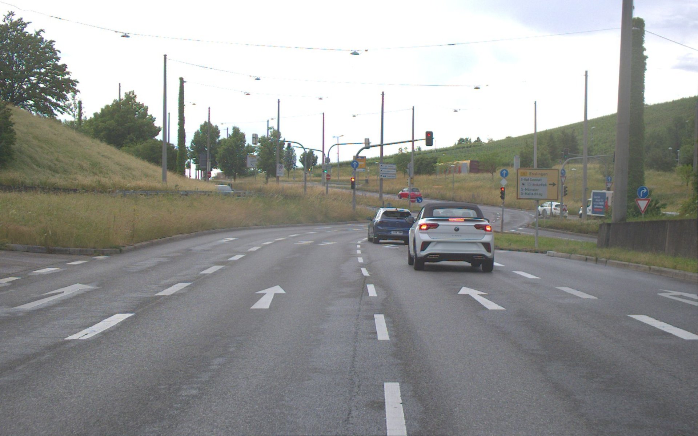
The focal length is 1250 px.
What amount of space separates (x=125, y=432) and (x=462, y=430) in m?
2.13

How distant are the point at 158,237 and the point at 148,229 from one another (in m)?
1.09

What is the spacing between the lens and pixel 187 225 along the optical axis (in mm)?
47169

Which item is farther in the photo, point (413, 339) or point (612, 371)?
point (413, 339)

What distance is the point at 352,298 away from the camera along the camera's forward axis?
18175 mm

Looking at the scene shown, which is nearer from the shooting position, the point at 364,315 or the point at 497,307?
the point at 364,315

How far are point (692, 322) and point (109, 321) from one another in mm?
6989

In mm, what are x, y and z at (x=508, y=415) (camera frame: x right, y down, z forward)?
(1114, 1378, 8566)

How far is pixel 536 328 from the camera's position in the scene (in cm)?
1413

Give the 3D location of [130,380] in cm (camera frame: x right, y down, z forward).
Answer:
(-173, 133, 1000)

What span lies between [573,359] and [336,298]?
714cm

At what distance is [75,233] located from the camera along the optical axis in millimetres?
32403

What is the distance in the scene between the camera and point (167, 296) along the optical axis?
1849 centimetres

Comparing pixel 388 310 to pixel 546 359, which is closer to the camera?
pixel 546 359

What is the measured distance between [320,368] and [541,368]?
1925 millimetres

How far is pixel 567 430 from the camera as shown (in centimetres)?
804

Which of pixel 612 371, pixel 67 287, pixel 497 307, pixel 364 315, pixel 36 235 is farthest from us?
pixel 36 235

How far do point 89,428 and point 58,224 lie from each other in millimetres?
25268

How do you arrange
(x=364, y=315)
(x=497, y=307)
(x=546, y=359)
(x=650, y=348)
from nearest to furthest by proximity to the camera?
(x=546, y=359), (x=650, y=348), (x=364, y=315), (x=497, y=307)

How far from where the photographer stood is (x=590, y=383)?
32.8ft

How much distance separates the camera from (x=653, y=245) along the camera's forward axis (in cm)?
3571

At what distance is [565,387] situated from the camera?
9710mm

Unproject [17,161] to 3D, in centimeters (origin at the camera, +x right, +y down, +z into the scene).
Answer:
(-2056, -320, 7783)
